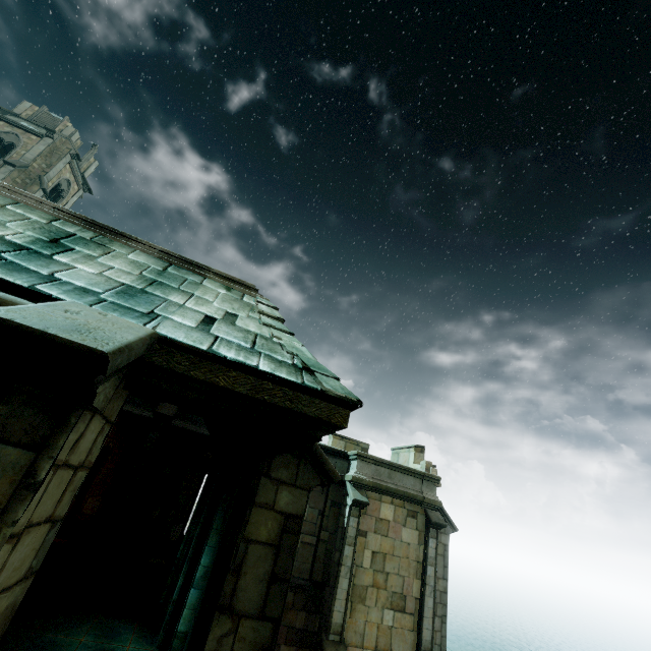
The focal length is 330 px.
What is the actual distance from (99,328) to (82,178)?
41.1m

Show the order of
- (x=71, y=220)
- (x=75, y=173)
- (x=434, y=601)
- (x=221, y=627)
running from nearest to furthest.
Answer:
(x=221, y=627)
(x=71, y=220)
(x=434, y=601)
(x=75, y=173)

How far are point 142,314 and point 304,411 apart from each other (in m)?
1.67

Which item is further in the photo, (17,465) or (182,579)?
(182,579)

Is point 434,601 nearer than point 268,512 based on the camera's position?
No

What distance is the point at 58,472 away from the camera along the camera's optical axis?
209 centimetres

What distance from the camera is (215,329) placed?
3.24 meters

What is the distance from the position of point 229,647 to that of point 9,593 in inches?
102

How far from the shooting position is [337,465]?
568 inches

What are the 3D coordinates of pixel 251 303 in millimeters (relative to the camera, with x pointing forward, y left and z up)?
(4164, 943, 280)

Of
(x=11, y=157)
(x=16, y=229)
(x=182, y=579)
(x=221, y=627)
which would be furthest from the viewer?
(x=11, y=157)

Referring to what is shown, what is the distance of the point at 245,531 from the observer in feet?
13.3

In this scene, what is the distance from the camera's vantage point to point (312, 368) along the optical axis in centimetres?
332

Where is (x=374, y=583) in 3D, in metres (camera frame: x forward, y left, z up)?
(12.31, -1.87, -9.75)

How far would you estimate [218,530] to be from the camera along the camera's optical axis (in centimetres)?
669

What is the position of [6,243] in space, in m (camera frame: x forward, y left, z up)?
(2.99, 2.93, 0.75)

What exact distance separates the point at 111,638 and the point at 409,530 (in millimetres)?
10431

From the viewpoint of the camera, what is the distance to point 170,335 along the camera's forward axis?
272 centimetres

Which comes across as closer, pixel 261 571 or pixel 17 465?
pixel 17 465

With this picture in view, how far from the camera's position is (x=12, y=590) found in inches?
80.4

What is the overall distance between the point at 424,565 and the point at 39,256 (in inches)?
630

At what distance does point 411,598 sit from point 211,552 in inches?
401

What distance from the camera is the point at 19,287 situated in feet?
9.02
